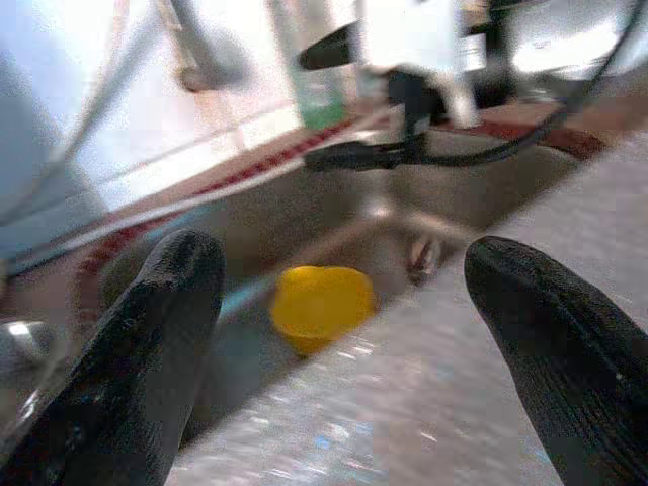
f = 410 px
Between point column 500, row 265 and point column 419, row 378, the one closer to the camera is point column 500, row 265.
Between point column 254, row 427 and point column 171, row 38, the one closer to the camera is point column 254, row 427.
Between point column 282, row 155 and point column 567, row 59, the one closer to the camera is point column 567, row 59.
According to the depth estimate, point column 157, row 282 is 7.4 cm from the camera.
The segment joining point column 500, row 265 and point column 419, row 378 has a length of 8.1 cm.
